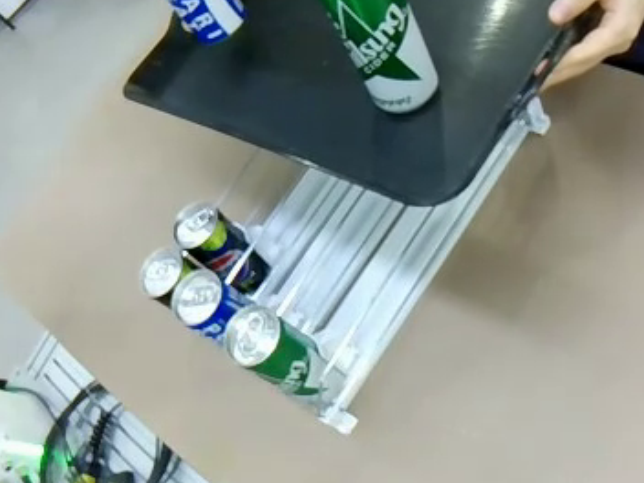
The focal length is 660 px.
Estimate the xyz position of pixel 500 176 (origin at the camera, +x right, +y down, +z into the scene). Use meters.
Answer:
(0.179, -0.068, 0.657)

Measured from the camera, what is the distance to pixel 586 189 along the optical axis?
0.608 meters

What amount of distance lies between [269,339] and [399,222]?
223 mm

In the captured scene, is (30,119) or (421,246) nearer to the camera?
(421,246)

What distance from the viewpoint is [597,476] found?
48.5 centimetres

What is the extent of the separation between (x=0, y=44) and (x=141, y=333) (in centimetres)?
348.5

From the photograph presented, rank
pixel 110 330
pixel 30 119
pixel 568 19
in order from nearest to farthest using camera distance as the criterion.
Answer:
pixel 568 19
pixel 110 330
pixel 30 119

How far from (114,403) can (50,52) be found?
2.748m

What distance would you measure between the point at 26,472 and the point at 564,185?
84.2 cm

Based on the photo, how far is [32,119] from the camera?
290.8 cm

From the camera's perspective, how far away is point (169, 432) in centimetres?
69.3

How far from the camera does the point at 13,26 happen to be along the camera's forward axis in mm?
3574

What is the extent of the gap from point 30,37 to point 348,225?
3329 millimetres

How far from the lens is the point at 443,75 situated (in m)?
0.513

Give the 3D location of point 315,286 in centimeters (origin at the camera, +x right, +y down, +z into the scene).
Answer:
(-0.7, 4.6, 68.3)

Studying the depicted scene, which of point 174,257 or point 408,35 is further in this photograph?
point 174,257

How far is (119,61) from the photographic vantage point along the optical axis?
9.085 ft

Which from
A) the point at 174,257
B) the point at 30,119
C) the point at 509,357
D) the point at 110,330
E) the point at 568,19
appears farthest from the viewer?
the point at 30,119

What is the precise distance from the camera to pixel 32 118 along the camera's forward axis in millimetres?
2909

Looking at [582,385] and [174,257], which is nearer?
[582,385]

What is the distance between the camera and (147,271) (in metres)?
0.634

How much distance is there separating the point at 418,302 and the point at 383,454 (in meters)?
0.148

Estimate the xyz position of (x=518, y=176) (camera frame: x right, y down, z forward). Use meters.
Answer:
(0.195, -0.067, 0.647)
